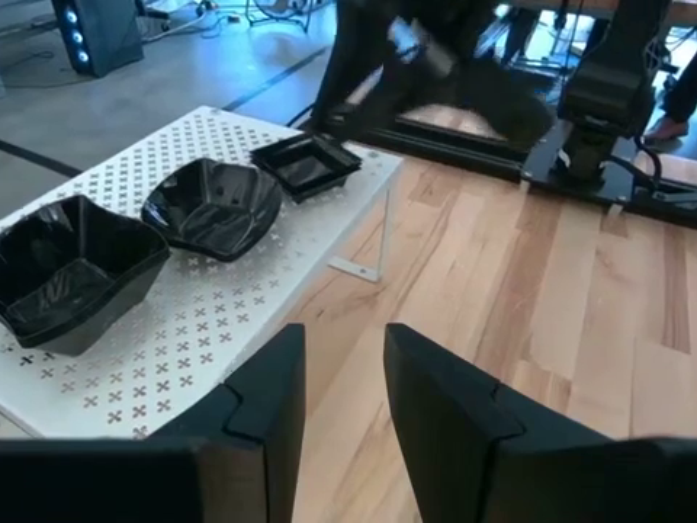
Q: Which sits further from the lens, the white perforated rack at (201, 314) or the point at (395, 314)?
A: point at (395, 314)
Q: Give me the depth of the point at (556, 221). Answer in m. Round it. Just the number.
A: 0.58
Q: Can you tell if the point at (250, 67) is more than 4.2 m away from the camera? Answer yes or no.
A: No
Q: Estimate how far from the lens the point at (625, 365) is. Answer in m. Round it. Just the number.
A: 0.43
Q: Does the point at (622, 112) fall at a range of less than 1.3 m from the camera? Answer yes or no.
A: Yes
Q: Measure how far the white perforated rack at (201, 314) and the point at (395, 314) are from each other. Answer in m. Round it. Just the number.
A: 0.24
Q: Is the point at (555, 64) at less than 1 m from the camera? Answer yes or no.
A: No
